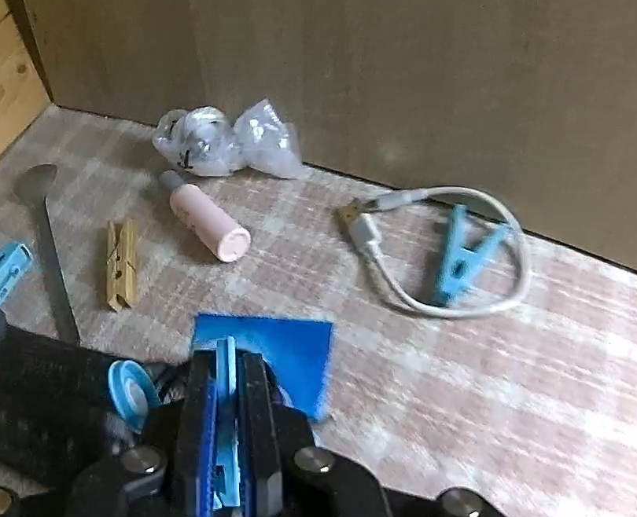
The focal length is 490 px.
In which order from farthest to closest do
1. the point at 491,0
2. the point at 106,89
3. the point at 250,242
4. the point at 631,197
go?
the point at 106,89 → the point at 250,242 → the point at 631,197 → the point at 491,0

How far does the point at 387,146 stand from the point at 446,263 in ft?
0.231

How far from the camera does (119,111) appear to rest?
32.6 centimetres

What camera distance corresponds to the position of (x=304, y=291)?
0.239 meters

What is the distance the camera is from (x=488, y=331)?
21.9 centimetres

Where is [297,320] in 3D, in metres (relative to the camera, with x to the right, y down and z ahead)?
(-0.010, 0.030, 0.229)

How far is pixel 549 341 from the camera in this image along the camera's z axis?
21.3 centimetres

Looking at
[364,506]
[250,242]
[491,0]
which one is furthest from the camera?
[250,242]

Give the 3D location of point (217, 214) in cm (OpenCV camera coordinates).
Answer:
(-5.3, -2.3, 24.8)

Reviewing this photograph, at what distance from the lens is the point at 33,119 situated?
34.7 centimetres

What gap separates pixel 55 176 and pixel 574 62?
1.072 ft

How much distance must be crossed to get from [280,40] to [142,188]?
0.129 m

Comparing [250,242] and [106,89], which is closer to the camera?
[250,242]

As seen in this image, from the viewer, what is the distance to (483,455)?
18.7 centimetres

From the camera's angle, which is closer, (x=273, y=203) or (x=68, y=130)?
(x=273, y=203)

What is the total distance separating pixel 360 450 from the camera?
0.637ft

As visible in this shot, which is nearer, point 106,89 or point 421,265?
point 421,265

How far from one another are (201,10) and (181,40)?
2.7 centimetres

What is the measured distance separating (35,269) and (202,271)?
4.36 inches

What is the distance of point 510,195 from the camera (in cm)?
23.7

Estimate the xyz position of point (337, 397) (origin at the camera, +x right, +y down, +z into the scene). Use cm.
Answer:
(1.0, 6.1, 20.8)

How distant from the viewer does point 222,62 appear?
260 mm

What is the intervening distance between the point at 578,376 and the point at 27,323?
0.292 m
